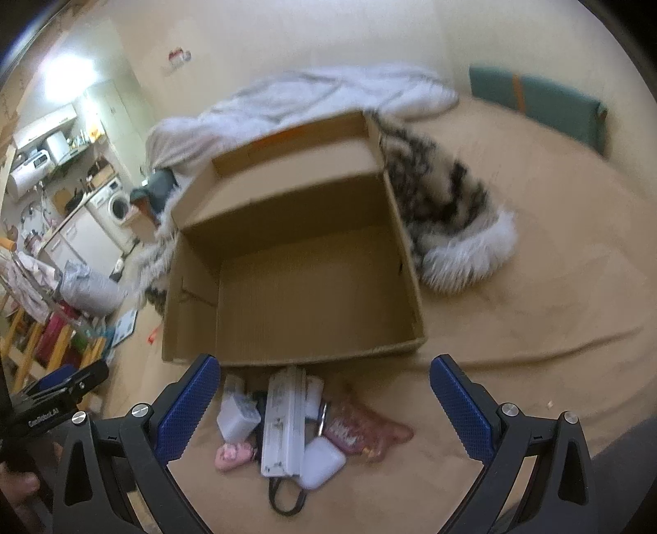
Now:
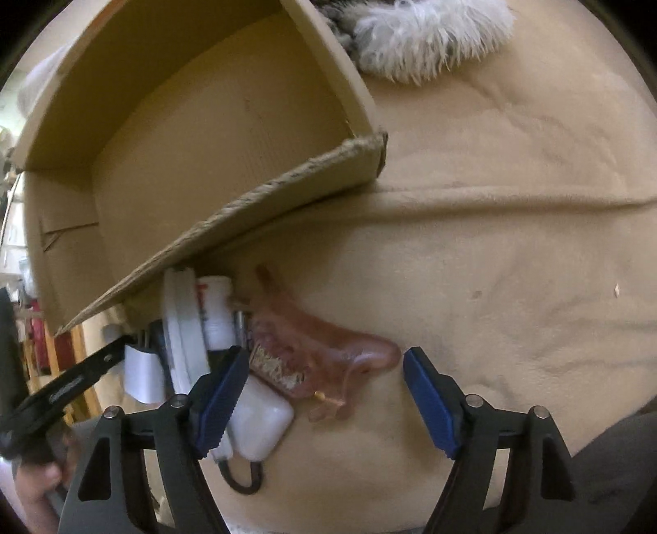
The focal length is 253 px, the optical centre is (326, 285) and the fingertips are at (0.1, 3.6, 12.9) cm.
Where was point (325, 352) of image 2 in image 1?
[376, 427]
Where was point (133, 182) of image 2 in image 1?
[263, 300]
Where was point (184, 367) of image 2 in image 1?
[292, 424]
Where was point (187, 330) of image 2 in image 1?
[297, 403]
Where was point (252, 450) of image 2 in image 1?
[310, 479]
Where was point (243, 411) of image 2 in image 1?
[316, 453]
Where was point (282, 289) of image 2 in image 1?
[357, 393]
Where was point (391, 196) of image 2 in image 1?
[423, 358]
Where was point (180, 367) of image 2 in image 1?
[291, 423]
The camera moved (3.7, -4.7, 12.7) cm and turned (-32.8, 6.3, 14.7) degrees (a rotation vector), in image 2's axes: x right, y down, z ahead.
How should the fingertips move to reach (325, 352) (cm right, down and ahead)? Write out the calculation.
Same point in image 1: (376, 427)
Lens distortion: too large to triangulate
Estimated depth ~ 12.7 cm
Right of the camera = (x - centre x) * depth / focal length = (325 - 326) * 12.7 / 253 = -0.1 cm
Down from the camera = (y - centre y) * depth / focal length = (352 - 285) * 12.7 / 253 = 3.4 cm
From the fingertips = (right, down, depth) - fingertips = (-0.1, 3.4, 12.7) - (0.1, 3.6, 12.9) = (-0.2, -0.2, -0.2) cm
Between the fingers? yes
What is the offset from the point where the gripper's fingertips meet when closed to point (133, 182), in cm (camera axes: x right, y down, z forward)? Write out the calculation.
Same point in image 1: (263, 300)
Lens distortion: too large to triangulate
Estimated depth ~ 16.3 cm
Right of the camera ~ -17.2 cm
Down from the camera ~ -9.1 cm
From the fingertips = (right, down, depth) - fingertips = (-17.2, -9.1, 16.3) - (0.1, 3.6, 12.9) = (-17.3, -12.7, 3.4) cm
Between the fingers? no
